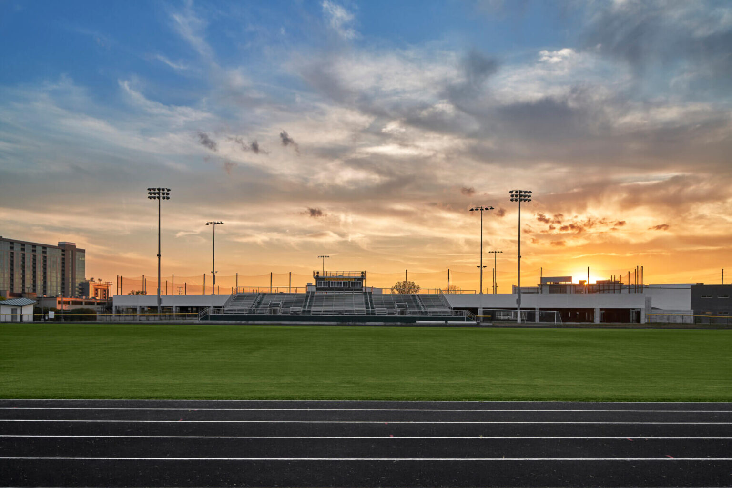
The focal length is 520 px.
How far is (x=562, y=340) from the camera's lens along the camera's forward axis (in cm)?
3575

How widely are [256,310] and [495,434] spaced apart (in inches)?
2479

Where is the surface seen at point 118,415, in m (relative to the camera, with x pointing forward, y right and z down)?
(12.67, -6.04, 4.19)

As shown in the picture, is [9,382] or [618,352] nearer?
[9,382]

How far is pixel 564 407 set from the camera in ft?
45.6

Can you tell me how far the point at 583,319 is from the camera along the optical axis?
79.4m

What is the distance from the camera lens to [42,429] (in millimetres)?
11438

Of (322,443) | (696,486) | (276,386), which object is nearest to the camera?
(696,486)

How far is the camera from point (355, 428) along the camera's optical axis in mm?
11578

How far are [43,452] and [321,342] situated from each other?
22739 millimetres

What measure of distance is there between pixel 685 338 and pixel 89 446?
42132 millimetres

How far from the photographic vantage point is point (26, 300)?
59.0 metres

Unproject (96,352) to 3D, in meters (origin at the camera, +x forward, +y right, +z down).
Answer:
(26.03, -13.50, 5.44)

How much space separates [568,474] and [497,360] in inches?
601

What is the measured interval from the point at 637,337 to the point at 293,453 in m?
38.7

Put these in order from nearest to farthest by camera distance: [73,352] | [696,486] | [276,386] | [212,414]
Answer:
[696,486]
[212,414]
[276,386]
[73,352]

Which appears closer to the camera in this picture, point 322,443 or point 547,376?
point 322,443

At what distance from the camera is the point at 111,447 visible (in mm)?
10172

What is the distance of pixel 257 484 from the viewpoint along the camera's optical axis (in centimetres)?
835

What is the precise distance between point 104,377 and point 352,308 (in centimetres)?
5973

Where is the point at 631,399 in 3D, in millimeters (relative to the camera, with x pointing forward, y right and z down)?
(15055, 7712, 4502)

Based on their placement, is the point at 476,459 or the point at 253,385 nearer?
the point at 476,459

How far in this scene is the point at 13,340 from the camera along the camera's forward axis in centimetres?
3148
